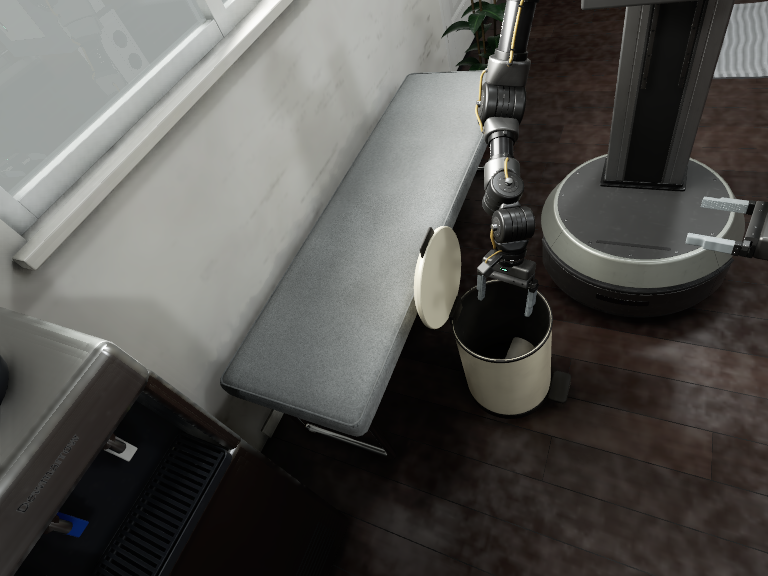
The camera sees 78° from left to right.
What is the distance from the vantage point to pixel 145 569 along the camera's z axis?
72.9 cm

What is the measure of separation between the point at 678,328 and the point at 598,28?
1850 mm

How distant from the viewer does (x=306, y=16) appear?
139.0 cm

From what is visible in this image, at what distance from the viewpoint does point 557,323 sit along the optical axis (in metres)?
1.530

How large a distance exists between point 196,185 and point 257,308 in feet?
1.350

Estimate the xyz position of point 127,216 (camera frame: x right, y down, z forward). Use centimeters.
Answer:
(-53.1, -14.8, 98.6)

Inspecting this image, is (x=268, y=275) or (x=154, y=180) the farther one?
(x=268, y=275)

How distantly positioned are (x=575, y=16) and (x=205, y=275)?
8.336 ft

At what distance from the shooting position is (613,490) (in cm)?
120.8

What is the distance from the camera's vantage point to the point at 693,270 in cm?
128.3

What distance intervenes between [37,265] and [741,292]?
1778 millimetres

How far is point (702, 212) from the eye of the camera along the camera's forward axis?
134.0 cm

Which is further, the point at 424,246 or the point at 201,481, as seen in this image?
the point at 424,246

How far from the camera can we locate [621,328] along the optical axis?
4.802ft

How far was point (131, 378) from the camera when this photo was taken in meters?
0.617

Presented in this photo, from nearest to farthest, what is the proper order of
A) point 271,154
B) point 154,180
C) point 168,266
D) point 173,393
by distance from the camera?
point 173,393 → point 154,180 → point 168,266 → point 271,154

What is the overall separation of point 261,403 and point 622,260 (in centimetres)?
103.2

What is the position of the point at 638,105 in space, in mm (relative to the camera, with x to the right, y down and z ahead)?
(673, -482, 1261)

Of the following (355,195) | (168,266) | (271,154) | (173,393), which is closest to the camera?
(173,393)

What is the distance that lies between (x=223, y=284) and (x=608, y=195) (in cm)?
116.6

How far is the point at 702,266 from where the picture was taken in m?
1.283

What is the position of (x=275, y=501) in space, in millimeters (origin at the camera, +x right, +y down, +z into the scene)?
(-219, 430, 961)

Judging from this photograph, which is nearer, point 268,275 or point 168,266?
point 168,266
